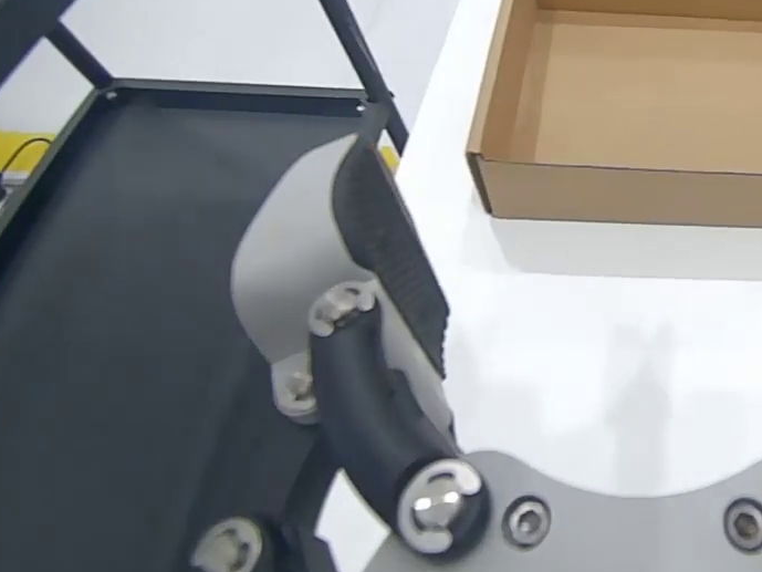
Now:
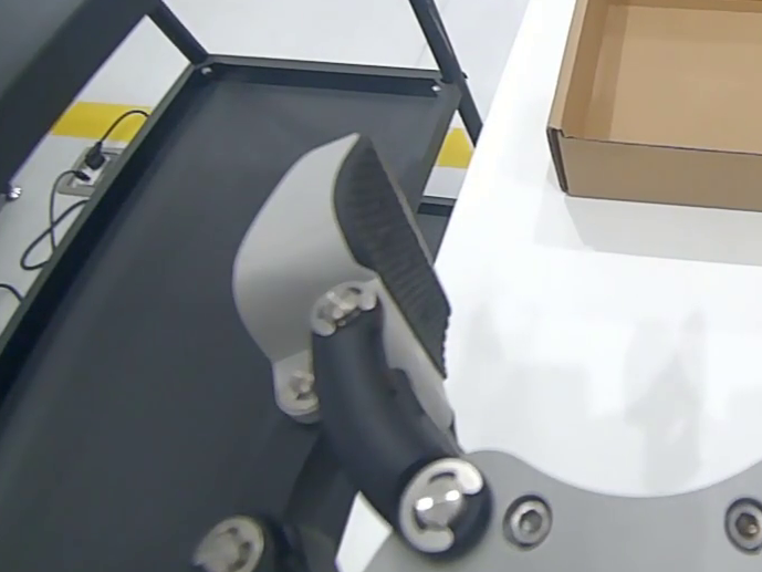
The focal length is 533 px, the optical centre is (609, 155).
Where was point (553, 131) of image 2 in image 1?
[472, 154]
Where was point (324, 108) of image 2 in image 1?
[240, 132]
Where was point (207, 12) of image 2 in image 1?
[108, 33]
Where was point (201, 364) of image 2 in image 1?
[113, 410]
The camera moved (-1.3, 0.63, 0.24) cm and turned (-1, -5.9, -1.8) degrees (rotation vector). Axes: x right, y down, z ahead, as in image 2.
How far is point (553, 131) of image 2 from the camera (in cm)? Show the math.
Match in image 1: (472, 154)
Lens distortion: small
With the camera's turn undone = (472, 154) rotated by (1, 5.9, 1.8) degrees = (529, 141)
Disparity in x = 529 − 553 = -24 px
Pixels from centre = 529 − 609 = -80 px
Depth = (focal length × move right − pixels from centre × move ahead) / disparity = (533 × (-1.3) − (-80) × 0.24) / (-24) = (-692.9 − (-19.2)) / (-24) = -673.7 / (-24) = 28.1 cm
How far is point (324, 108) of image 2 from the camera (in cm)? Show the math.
Match in image 1: (240, 132)
Lens distortion: too large to triangulate
Depth by eye ≈ 66.5 cm
